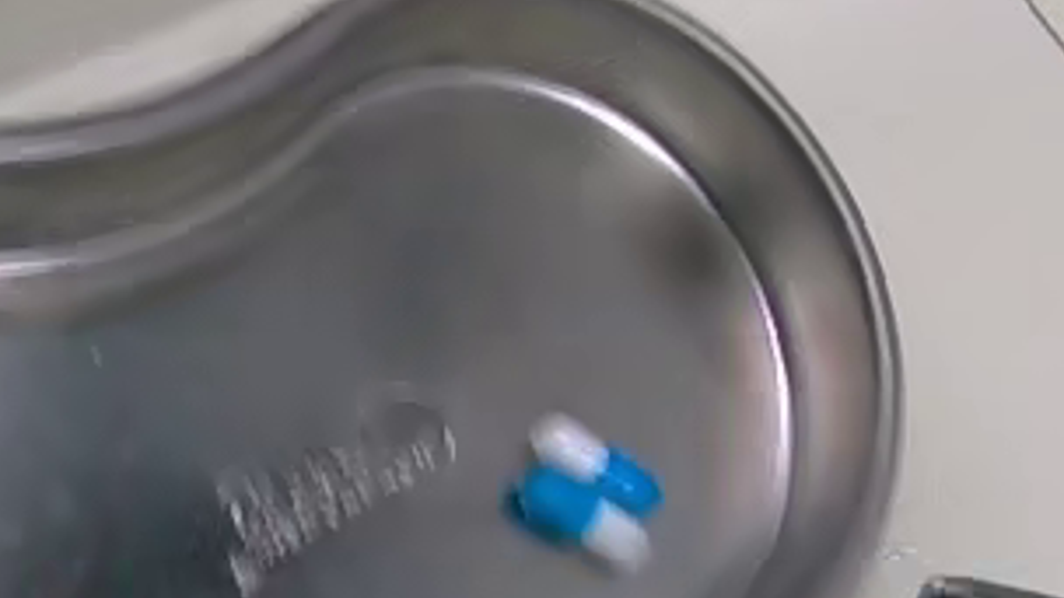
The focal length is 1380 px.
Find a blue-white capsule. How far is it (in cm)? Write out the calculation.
Location: (561, 442)
Edge pixels: (534, 427), (660, 501)
Span in the image = √((660 - 534)² + (501 - 427)²) = 146 px
Actual span ≈ 2.1 cm
Depth = focal length × actual span / span in the image = 1380 × 2.1 / 146 = 19.8 cm
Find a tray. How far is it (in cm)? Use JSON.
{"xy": [204, 354], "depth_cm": 19.5}
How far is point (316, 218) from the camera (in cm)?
20.4
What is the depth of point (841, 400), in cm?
20.0
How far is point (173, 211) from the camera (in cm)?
19.5
